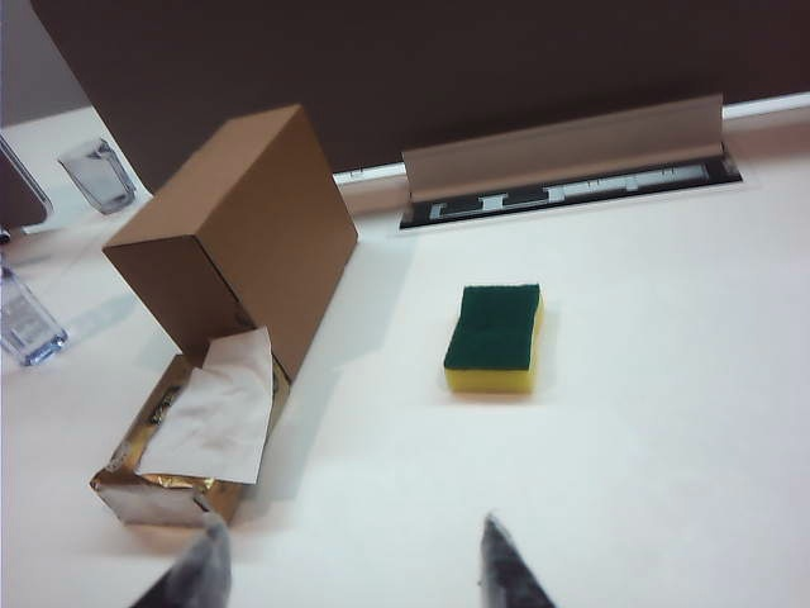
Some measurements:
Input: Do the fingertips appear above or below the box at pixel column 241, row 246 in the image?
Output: Below
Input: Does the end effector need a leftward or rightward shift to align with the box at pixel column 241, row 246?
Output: left
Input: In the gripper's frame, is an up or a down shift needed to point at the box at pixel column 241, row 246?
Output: down
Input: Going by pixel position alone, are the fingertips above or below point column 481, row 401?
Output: Below
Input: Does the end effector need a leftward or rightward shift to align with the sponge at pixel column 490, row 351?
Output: right
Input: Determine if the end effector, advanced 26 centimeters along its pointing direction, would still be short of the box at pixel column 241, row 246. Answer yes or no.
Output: Yes
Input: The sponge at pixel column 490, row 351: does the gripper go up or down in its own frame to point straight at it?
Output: down
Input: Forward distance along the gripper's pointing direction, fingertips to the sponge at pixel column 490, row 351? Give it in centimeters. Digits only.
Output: 31.3
